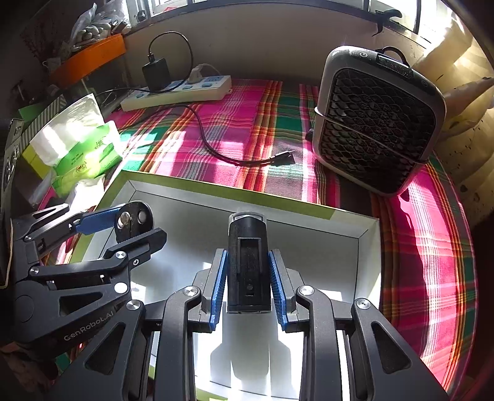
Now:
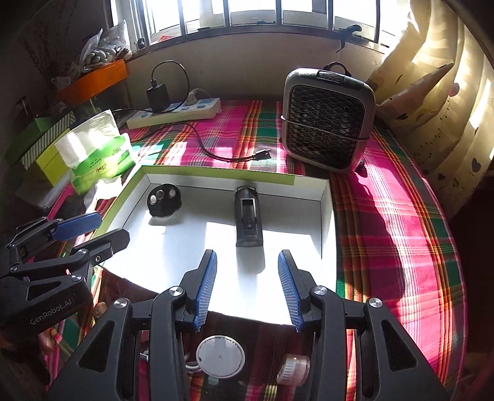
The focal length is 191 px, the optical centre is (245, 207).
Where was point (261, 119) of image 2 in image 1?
[282, 104]
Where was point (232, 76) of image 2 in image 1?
[246, 51]
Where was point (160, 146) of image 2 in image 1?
[152, 136]
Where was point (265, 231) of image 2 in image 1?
hidden
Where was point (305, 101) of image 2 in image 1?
[357, 94]
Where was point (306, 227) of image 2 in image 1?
[337, 279]
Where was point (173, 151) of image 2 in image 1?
[167, 143]
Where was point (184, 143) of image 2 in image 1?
[182, 133]
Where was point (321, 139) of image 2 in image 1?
[370, 151]
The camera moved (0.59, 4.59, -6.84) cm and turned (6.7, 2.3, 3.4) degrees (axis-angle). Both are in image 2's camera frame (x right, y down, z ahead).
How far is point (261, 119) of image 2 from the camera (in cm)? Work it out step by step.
Match in image 1: (282, 104)
Lens distortion: too large to triangulate
Depth ≈ 36.5 cm
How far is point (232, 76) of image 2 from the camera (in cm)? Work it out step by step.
Match in image 1: (246, 51)
Lens distortion: too large to triangulate
Depth ≈ 44.7 cm
